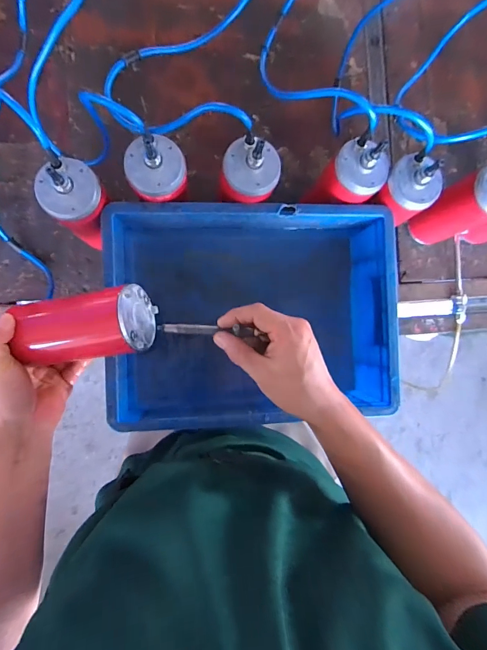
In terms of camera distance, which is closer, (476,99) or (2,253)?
(2,253)

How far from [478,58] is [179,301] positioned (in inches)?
28.09

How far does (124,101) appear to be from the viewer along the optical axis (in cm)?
60.1

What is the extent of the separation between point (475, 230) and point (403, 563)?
1.893ft

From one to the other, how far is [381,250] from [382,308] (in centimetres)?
8.4

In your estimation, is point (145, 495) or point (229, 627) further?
point (145, 495)

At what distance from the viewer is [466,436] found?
149.8cm

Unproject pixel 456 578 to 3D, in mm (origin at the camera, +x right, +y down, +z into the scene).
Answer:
(190, 226, 320)

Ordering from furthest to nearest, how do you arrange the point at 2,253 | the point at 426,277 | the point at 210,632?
the point at 426,277 > the point at 2,253 > the point at 210,632

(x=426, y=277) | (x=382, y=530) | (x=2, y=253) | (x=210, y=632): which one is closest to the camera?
(x=210, y=632)

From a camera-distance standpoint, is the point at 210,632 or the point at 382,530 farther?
the point at 382,530

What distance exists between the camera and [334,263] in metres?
0.578

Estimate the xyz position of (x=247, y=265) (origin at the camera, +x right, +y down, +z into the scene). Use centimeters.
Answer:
(0.6, -9.9, 60.3)

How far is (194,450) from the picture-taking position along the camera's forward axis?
1.480 feet

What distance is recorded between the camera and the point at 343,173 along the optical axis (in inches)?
18.75

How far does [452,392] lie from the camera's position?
1485 millimetres

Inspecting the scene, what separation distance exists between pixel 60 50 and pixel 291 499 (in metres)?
0.760

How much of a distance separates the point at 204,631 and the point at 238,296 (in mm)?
466

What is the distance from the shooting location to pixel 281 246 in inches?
23.06

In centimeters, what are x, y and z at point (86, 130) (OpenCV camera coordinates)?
(-26.3, -32.5, 60.1)

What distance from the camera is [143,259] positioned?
559 millimetres

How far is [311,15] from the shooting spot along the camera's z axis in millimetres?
655

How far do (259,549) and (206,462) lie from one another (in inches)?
6.35
